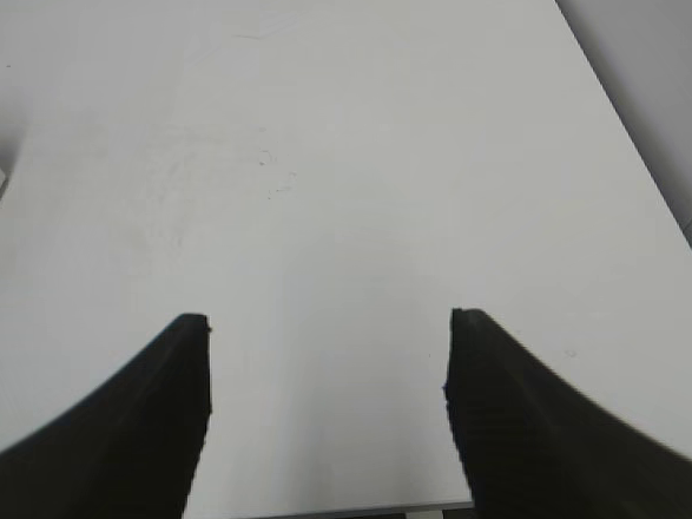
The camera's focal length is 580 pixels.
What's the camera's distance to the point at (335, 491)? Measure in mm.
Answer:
331
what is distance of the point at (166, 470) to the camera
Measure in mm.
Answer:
93
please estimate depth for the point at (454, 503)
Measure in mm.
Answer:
331
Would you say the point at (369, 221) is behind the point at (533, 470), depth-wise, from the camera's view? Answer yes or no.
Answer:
Yes.
